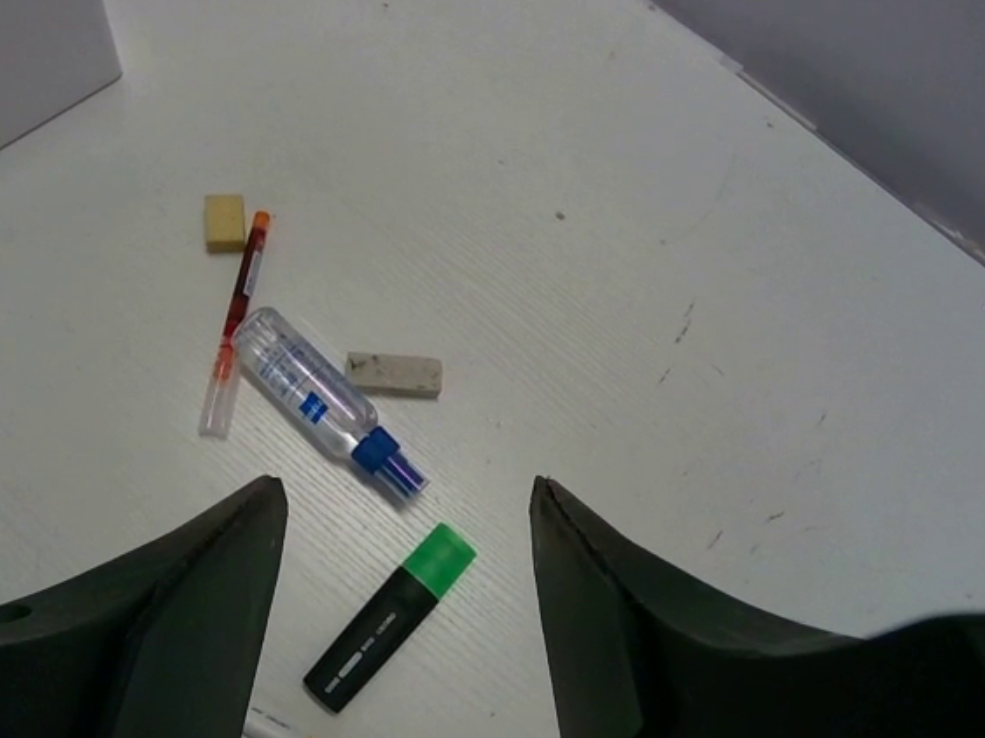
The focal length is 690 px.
### Can I get the width of the green-tip highlighter? Give it in millimeters.
26

### Range to the grey eraser at (375, 373)? Give it in millimeters.
387

### How far from the grey eraser at (375, 373) is the tan eraser at (223, 207)? Give it in millimeters.
137

